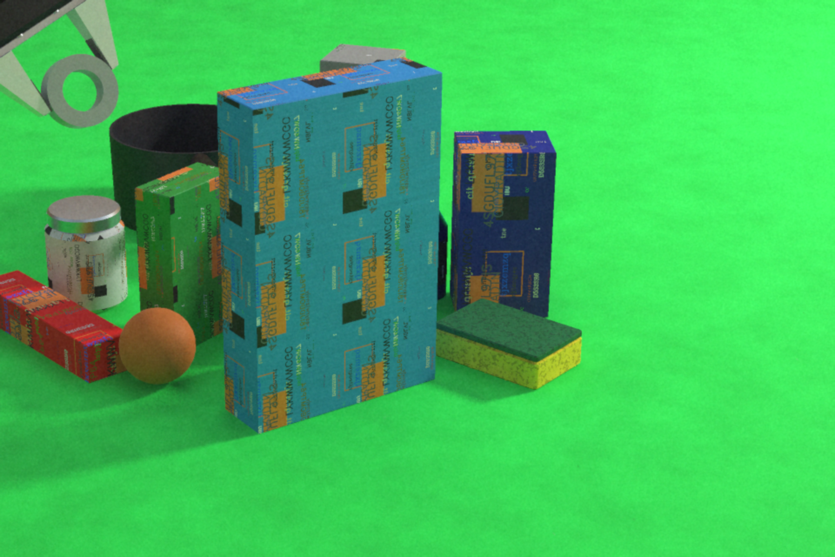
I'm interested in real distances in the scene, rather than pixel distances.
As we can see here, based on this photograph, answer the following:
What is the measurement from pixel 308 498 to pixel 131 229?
1.970ft

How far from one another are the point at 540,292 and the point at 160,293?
14.24 inches

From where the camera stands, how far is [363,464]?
145.6 centimetres

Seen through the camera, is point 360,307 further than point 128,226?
No

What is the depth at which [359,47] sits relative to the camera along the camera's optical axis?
1.83m

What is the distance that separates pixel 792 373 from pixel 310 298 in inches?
17.86

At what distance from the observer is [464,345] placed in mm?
1617

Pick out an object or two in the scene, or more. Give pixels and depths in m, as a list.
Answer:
- jar (87, 251): 1.685 m
- sponge (508, 343): 1.593 m

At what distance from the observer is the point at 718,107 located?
7.708 feet

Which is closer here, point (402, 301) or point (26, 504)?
point (26, 504)

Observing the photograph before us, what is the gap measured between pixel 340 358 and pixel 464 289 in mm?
221

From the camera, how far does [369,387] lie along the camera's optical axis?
1555 mm

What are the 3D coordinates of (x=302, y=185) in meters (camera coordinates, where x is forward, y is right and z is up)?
(1.441, -0.092, 0.074)

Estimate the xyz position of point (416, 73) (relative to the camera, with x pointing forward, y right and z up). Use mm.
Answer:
(1483, -1, 169)

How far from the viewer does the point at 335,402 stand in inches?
60.54

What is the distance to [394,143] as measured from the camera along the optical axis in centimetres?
148.3

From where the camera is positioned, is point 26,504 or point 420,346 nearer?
point 26,504

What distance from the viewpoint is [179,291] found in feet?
5.29
